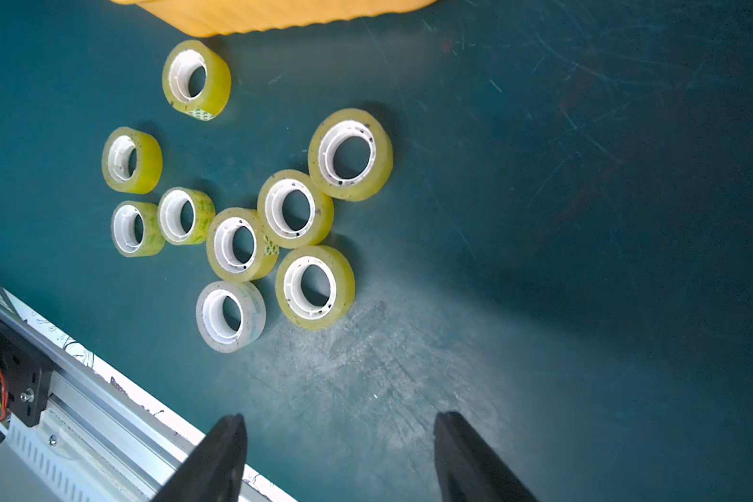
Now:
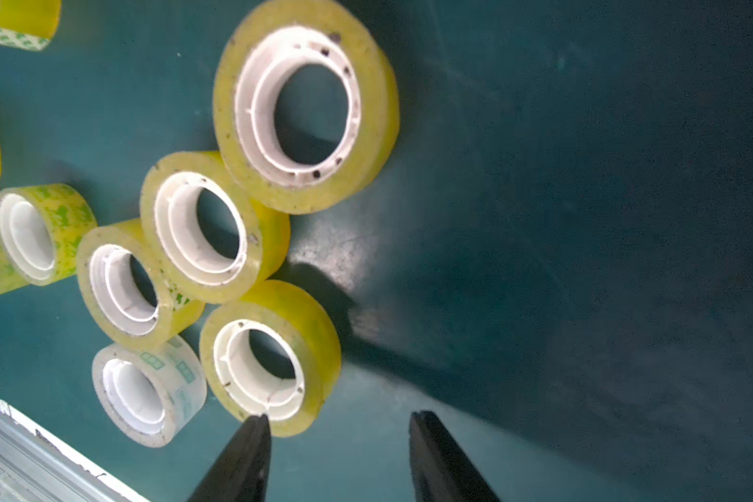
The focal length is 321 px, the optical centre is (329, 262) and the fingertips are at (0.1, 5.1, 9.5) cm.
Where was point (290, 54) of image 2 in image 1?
[346, 131]
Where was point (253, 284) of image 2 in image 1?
[314, 237]
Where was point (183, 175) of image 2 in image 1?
[286, 180]
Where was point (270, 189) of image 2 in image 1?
[330, 187]
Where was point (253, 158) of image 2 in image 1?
[324, 173]
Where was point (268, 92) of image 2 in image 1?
[333, 147]
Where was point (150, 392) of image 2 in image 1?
[233, 314]
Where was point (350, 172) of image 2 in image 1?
[369, 179]
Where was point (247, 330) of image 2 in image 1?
[306, 265]
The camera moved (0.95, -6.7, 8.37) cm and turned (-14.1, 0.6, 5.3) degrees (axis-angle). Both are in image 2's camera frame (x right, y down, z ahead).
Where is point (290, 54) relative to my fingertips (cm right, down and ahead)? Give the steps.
In image 1: (346, 131)
Lens distortion: small
With the camera's turn undone = (346, 131) rotated by (14.1, -0.6, -5.3) degrees = (327, 25)
Parallax in x = 327 - 290 = 37 px
Pixels from centre = 327 - 329 = -2 px
Depth = (focal length · move right - pixels from centre · move ahead) / parallax = (321 · 0.95 - (-2) · 8.37) / 37 = (304.95 - (-16.74)) / 37 = 321.69 / 37 = 8.7 cm
Right of the camera ≈ -1.1 cm
Down from the camera ≈ -5.3 cm
From the fingertips = (right, down, depth) - fingertips = (-1.1, -5.3, 8.7) - (0.1, 5.1, 9.5) = (-1.2, -10.4, -0.8) cm
Between the fingers? no
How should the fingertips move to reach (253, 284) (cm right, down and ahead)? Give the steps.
In image 1: (314, 237)
Lens distortion: small
With the camera's turn undone = (314, 237) rotated by (14.1, -0.6, -5.3) degrees = (304, 156)
Parallax in y = 156 - 284 = -128 px
Pixels from centre = 156 - 262 = -106 px
Depth = (focal length · move down - pixels from centre · move ahead) / parallax = (321 · (-6.7) - (-106) · 8.37) / (-128) = (-2150.7 - (-887.22)) / (-128) = -1263.48 / (-128) = 9.9 cm
Right of the camera = (x - centre x) · depth / focal length = (253 - 329) · 9.9 / 321 = -2.3 cm
Down from the camera = (y - centre y) · depth / focal length = (284 - 262) · 9.9 / 321 = 0.7 cm
From the fingertips = (right, down, depth) - fingertips = (-2.3, 0.7, 9.9) - (0.1, 5.1, 9.5) = (-2.4, -4.4, 0.4) cm
Between the fingers? no
